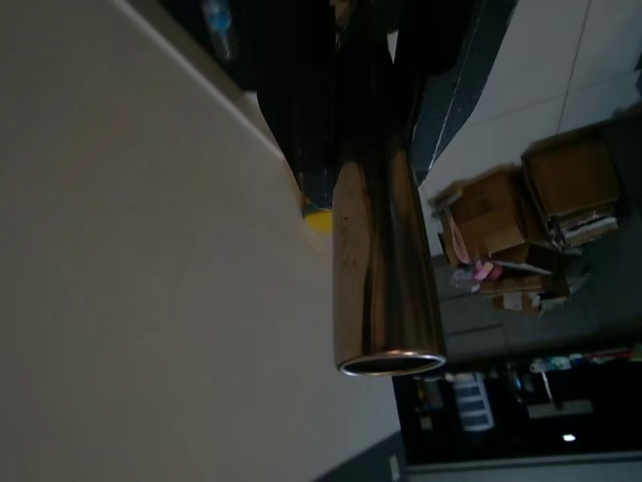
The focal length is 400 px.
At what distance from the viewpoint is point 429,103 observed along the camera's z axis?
7.1 cm

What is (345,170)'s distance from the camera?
72 millimetres

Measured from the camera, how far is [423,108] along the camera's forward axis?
0.072 metres

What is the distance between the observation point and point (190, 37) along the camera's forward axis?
3.175 ft

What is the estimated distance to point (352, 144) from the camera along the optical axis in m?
0.072

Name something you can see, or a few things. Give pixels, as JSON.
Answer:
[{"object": "shiny metal tube", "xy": [386, 272]}]

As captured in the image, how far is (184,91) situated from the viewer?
90.4 cm
